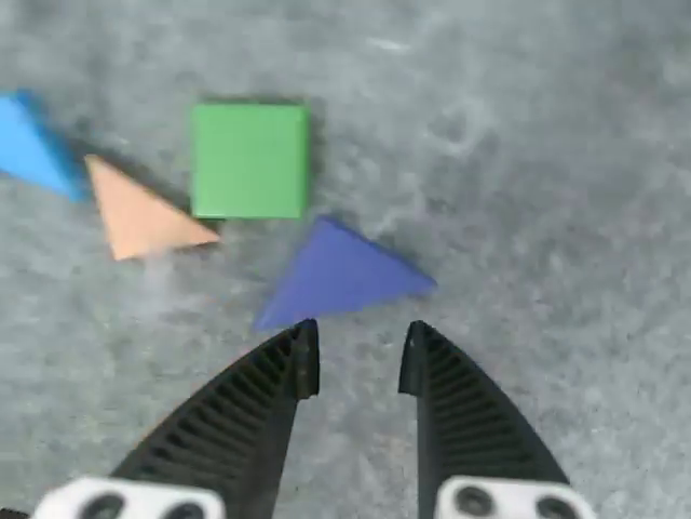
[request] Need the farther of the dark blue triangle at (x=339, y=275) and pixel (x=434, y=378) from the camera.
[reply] The dark blue triangle at (x=339, y=275)
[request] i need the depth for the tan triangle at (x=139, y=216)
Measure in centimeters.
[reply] 15.8 cm
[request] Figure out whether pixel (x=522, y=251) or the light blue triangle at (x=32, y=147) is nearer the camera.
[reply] The light blue triangle at (x=32, y=147)
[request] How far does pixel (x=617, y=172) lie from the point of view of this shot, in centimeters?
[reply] 17.4 cm
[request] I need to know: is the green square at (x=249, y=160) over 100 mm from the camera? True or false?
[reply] True
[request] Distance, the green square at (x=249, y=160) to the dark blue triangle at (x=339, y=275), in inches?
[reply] 1.9 in
